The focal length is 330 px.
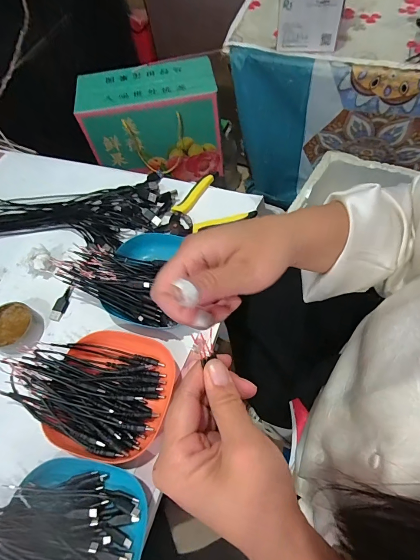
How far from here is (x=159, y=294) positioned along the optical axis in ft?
0.77

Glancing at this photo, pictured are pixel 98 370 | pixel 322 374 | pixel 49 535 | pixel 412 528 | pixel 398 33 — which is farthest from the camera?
pixel 398 33

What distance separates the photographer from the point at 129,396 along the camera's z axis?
374 mm

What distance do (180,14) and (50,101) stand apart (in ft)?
1.46

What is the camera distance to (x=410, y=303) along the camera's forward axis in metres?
0.26

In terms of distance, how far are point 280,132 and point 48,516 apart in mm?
850

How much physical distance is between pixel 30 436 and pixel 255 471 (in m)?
0.33

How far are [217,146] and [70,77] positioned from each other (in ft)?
1.46

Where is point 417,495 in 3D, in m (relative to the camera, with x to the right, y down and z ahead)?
(0.131, 0.136, 0.188)

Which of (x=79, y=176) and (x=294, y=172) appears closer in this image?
(x=79, y=176)

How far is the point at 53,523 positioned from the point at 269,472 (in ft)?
0.88

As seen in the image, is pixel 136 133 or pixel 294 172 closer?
pixel 136 133

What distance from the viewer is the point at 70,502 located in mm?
327

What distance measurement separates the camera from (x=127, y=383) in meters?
0.39

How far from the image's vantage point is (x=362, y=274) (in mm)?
324

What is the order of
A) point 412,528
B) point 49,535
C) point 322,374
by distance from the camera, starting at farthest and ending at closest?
point 322,374 → point 49,535 → point 412,528

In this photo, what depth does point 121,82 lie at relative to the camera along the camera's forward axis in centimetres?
82.5

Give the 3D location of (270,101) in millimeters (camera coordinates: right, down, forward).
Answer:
(140, -397, 756)

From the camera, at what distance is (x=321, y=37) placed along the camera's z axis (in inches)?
26.52

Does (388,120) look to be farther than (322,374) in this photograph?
Yes

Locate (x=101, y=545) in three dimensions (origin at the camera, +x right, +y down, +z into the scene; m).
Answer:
(-0.104, 0.258, 0.308)

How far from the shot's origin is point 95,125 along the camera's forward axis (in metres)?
0.80

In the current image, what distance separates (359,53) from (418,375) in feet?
2.35
